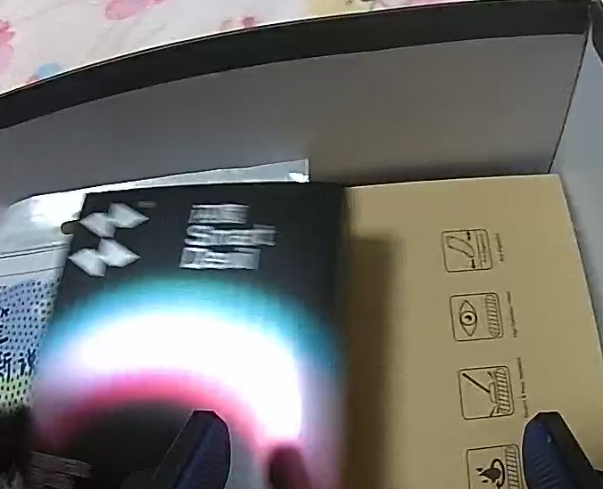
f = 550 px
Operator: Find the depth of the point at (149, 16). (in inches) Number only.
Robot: 13.4
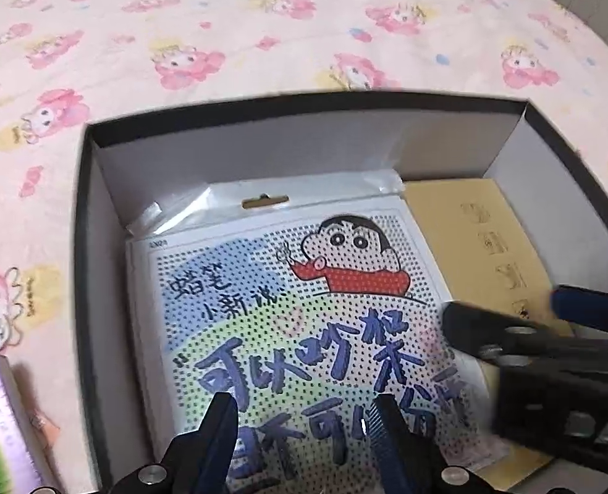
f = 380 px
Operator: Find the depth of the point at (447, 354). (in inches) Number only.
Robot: 7.4
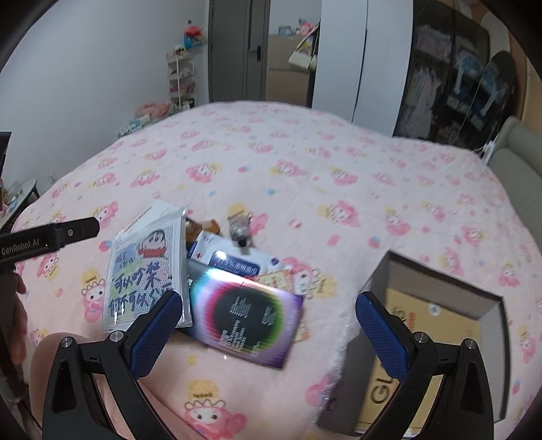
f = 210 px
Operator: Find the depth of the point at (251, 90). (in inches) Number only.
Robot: 86.1
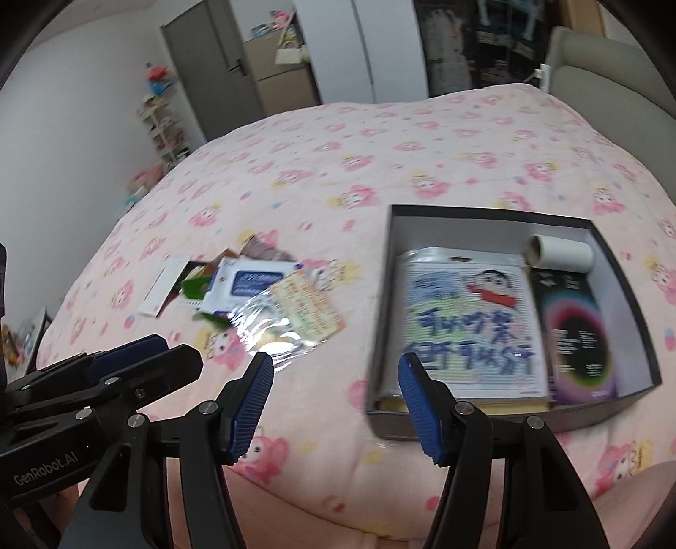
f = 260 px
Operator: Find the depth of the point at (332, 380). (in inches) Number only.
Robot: 10.8
